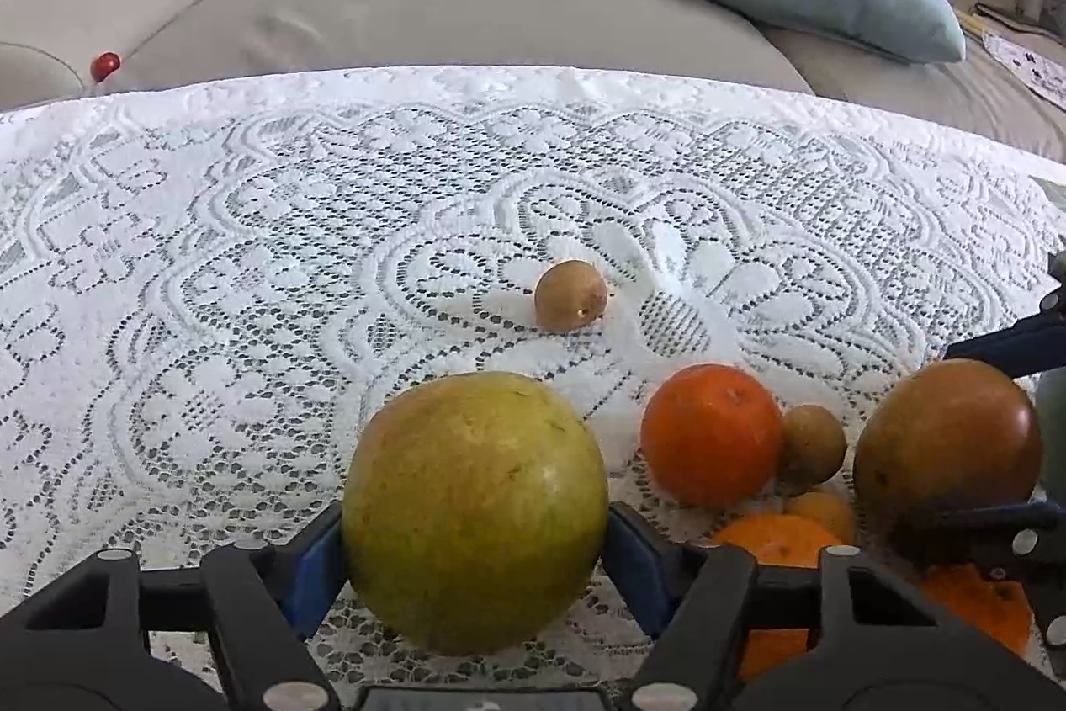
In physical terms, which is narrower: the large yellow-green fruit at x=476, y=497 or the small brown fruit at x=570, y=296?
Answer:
the small brown fruit
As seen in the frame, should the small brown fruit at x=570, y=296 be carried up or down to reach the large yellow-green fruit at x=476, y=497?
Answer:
down
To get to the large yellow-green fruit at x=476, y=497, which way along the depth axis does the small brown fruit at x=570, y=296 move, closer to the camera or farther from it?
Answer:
closer
